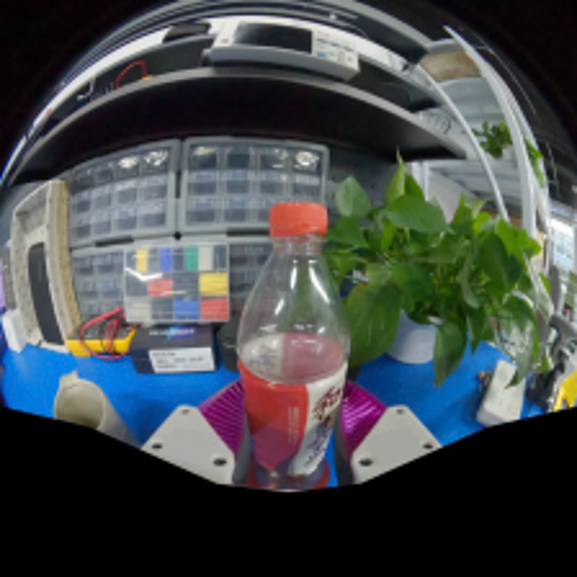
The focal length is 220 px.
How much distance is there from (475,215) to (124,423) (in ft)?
1.899

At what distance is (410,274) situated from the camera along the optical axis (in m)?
0.189

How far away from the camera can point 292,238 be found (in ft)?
0.276

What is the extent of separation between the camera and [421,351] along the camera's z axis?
0.331 metres

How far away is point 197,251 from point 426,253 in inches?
13.30

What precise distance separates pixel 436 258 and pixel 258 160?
325mm

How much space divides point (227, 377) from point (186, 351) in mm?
73

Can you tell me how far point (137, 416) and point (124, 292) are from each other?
207 mm

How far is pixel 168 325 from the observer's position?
33.6cm

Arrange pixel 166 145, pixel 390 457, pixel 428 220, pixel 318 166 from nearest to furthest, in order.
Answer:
pixel 390 457, pixel 428 220, pixel 166 145, pixel 318 166

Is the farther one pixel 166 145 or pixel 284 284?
pixel 166 145

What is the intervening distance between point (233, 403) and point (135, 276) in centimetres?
31.6

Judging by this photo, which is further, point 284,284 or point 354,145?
point 354,145

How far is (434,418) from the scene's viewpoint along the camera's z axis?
0.219 m

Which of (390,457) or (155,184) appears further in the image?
(155,184)

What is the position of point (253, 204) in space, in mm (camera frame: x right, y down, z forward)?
(-65, -147, 381)

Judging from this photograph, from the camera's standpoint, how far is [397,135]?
0.356m

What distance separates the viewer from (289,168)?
1.227 feet

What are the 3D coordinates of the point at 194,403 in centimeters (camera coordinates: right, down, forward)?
(-12.7, 15.4, 25.1)

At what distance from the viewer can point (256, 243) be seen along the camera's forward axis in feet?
1.319

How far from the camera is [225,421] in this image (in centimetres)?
8.8

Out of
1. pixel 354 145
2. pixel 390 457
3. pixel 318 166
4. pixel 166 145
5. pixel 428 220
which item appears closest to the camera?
pixel 390 457

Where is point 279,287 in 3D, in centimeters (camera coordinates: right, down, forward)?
(-0.4, 0.0, 8.6)
